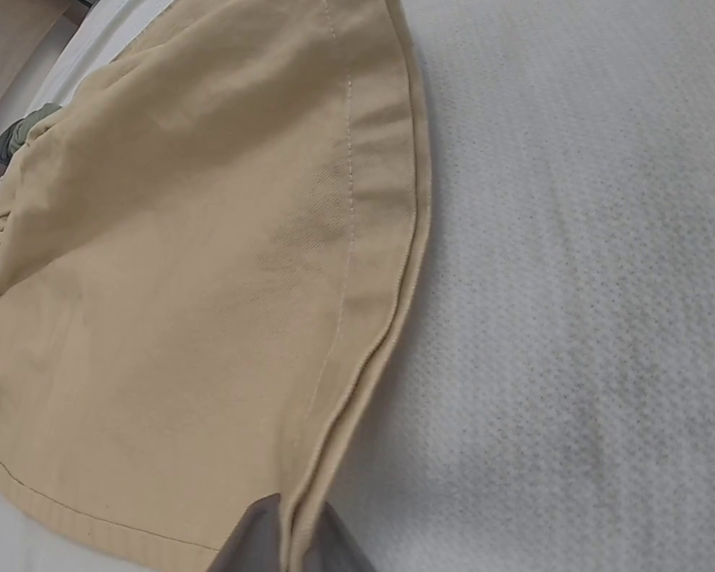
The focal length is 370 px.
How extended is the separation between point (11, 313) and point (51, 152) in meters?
0.134

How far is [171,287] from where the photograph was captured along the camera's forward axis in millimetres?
128

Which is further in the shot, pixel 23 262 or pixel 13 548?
pixel 23 262

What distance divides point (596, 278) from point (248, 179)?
110 millimetres

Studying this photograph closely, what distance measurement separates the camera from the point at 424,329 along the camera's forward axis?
8.3cm

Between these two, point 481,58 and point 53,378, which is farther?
point 53,378

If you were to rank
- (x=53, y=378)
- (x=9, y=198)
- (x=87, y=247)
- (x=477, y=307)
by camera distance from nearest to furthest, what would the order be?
(x=477, y=307) → (x=53, y=378) → (x=87, y=247) → (x=9, y=198)

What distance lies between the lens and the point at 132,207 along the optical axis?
16.2 centimetres

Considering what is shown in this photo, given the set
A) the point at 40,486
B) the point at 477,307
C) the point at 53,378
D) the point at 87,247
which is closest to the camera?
the point at 477,307

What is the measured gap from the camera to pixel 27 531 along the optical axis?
0.406ft

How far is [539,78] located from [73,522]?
0.739ft

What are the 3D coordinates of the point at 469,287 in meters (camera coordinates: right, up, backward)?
(0.024, 0.000, -0.082)

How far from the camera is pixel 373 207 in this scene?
0.327 ft

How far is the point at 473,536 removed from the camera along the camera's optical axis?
6.5cm

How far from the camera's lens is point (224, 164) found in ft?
0.451

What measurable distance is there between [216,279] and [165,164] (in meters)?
0.070

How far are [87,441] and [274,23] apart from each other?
0.588 feet

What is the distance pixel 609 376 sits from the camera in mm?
66

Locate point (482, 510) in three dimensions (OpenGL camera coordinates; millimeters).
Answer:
(26, -43, -67)

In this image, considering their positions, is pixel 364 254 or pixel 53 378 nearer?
pixel 364 254

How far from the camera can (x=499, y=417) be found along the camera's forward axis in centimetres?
7.2

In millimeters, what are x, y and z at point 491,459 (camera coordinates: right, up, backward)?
(28, -34, -70)

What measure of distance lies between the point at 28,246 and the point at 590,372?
303 millimetres
